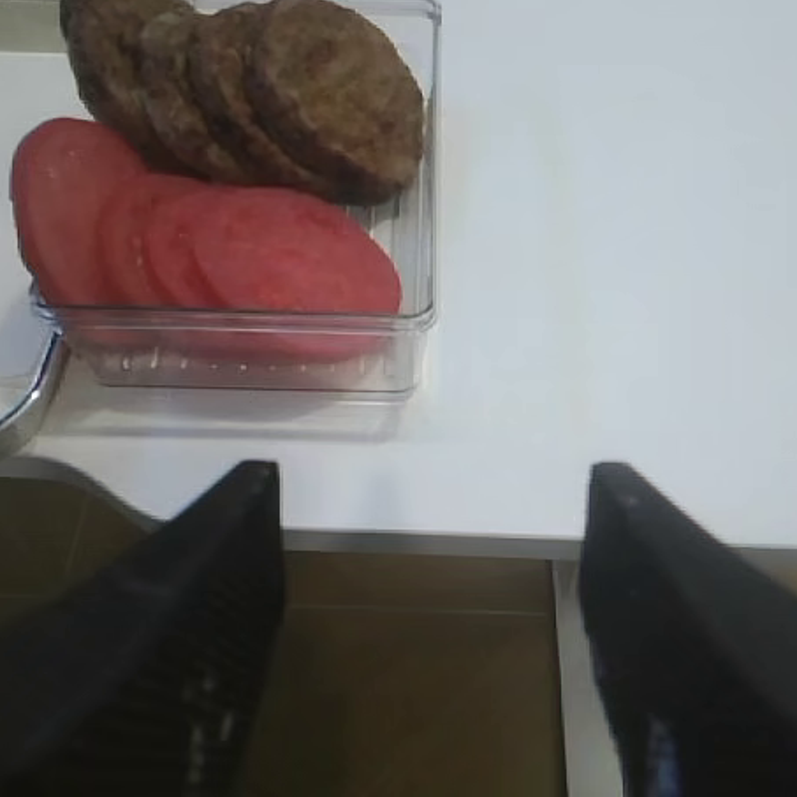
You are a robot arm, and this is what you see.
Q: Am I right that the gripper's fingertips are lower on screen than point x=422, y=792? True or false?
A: false
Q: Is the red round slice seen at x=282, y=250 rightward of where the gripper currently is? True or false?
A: false
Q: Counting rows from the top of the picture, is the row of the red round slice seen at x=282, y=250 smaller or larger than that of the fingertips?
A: smaller
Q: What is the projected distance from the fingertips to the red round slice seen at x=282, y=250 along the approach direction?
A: 210 millimeters
